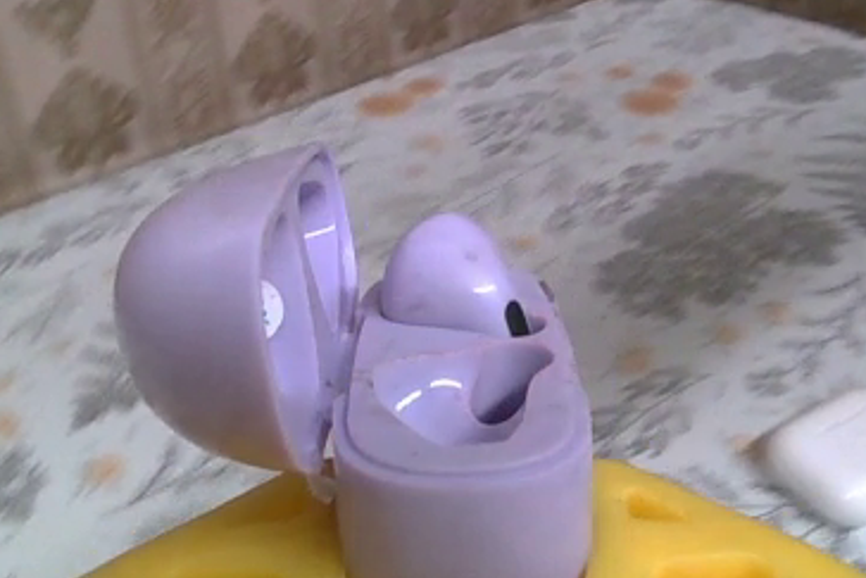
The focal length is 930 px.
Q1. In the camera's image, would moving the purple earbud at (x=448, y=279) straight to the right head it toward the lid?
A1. No

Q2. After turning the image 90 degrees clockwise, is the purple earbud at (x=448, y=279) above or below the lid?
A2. Below

